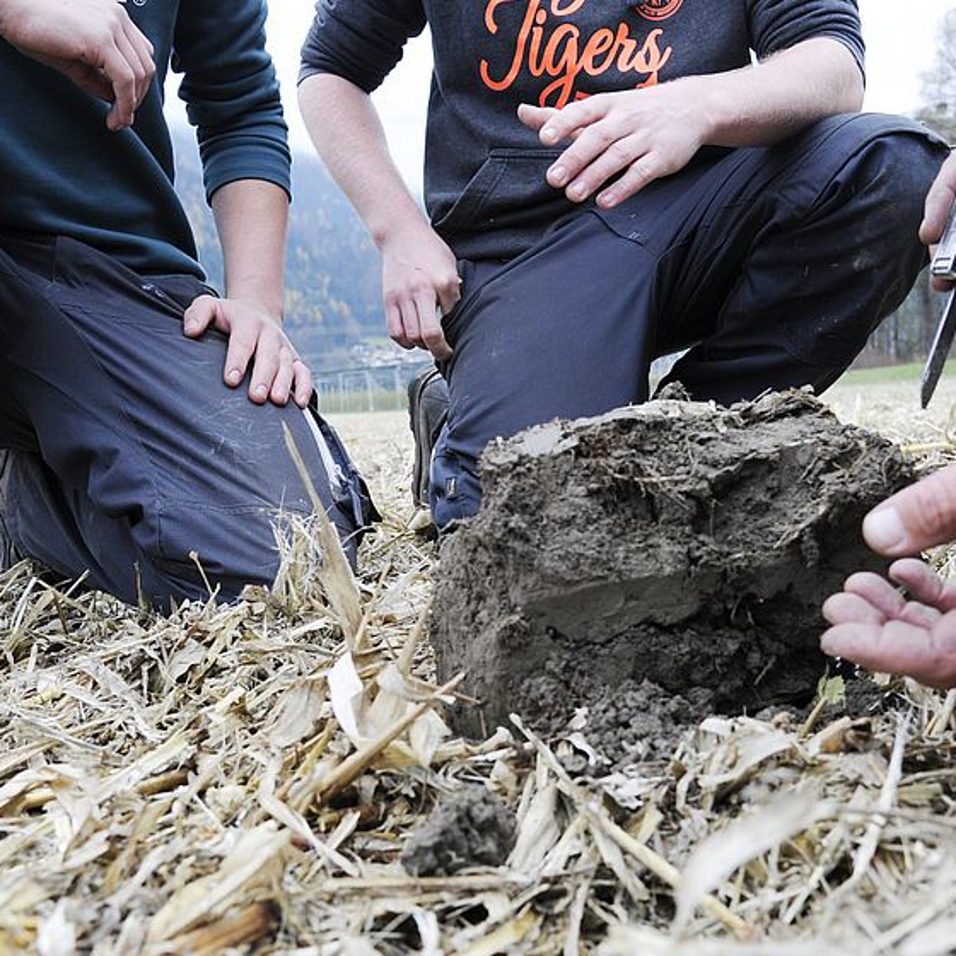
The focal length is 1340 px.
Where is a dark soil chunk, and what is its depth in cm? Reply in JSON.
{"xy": [658, 560], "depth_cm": 69.1}
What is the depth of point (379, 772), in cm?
67.2
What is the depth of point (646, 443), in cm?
71.9
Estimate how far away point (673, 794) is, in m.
0.634
